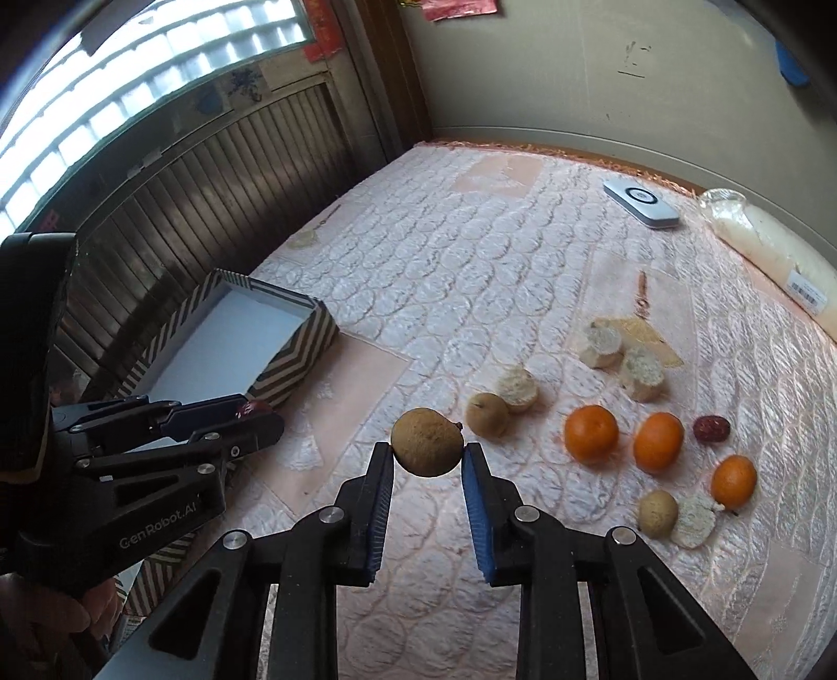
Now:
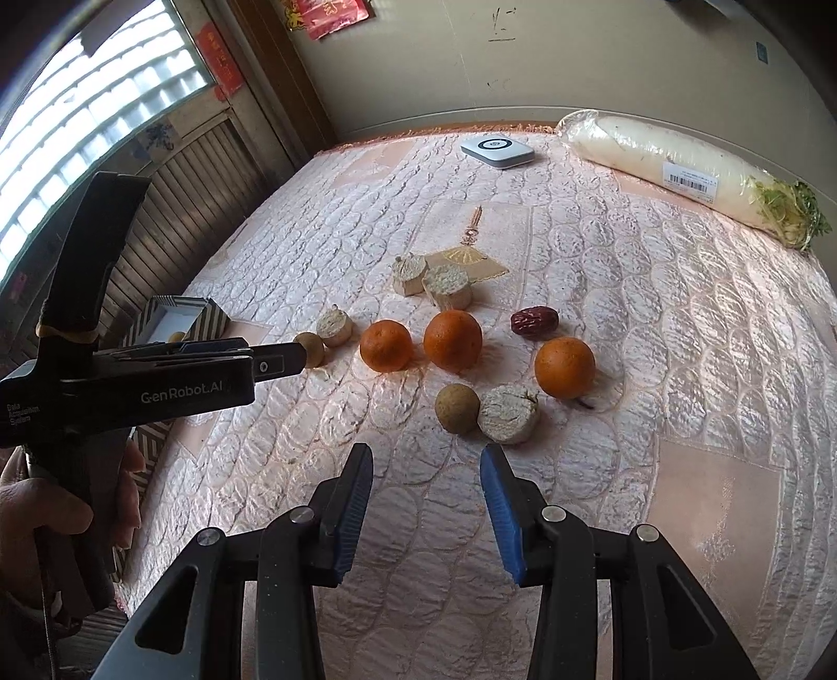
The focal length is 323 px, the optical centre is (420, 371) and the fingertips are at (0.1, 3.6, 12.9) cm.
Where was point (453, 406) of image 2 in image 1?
[665, 517]
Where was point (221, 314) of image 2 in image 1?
[330, 322]
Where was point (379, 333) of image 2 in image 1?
[598, 425]
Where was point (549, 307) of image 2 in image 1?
[725, 418]
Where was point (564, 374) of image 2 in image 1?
[741, 493]
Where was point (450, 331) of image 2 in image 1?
[668, 439]
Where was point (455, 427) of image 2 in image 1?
[657, 533]
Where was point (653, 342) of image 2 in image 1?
[776, 458]
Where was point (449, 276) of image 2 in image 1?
[647, 363]
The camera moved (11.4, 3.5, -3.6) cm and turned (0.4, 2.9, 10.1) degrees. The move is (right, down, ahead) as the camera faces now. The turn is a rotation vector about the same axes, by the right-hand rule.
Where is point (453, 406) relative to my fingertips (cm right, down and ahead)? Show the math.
In image 1: (665, 517)
Lens distortion: too large to triangulate
Estimated depth ≈ 15.8 cm
Right of the camera = (x − centre x) × depth / focal length = (453 − 420) × 15.8 / 323 = 1.6 cm
Down from the camera = (y − centre y) × depth / focal length = (406 − 371) × 15.8 / 323 = 1.7 cm
From the fingertips = (right, down, depth) − fingertips = (1.6, 1.7, 15.8) − (0.1, 3.6, 12.9) = (1.5, -1.9, 2.9) cm
Would closing now pinch that exact spot? no
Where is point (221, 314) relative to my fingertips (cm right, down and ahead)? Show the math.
In image 1: (330, 322)
Lens distortion: too large to triangulate
Estimated depth ≈ 27.8 cm
Right of the camera ≈ -20.2 cm
Down from the camera ≈ -5.7 cm
From the fingertips = (right, down, depth) − fingertips = (-20.2, -5.7, 27.8) − (0.1, 3.6, 12.9) = (-20.3, -9.3, 14.9) cm
Would closing now pinch that exact spot? no
